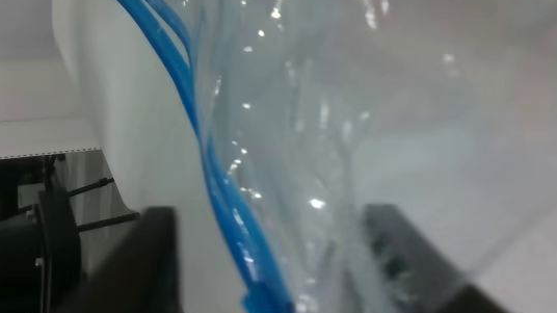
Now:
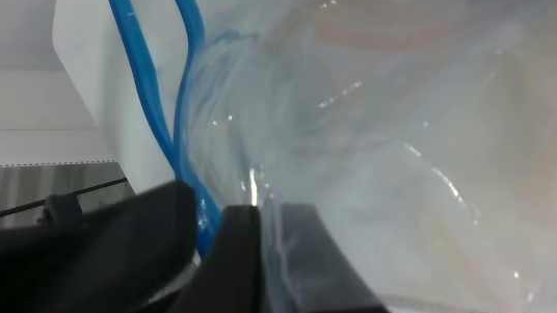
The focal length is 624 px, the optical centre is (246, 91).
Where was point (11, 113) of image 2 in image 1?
[46, 102]
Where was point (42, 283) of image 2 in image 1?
on the gripper
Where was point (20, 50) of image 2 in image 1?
[28, 41]
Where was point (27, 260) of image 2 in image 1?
on the gripper
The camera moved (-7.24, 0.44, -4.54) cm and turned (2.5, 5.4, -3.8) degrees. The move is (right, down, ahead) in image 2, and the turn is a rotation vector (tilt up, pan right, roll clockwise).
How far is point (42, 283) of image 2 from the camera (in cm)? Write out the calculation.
In image 1: it moves with the camera, so can't triangulate
Estimated depth ≈ 11.2 cm
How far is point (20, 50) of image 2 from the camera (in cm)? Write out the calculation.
In image 1: (28, 41)
Lens distortion: small
Without the rotation = (28, 41) rotated by (-2.5, -5.4, 3.8) degrees = (-37, 50)
Parallax in x = -37 − 20 = -57 px
Pixels from centre = -37 − 246 = -283 px
Depth = (focal length × move right − pixels from centre × move ahead) / parallax = (624 × (-7.24) − (-283) × (-4.54)) / (-57) = (-4517.76 − 1284.82) / (-57) = -5802.58 / (-57) = 101.8 cm
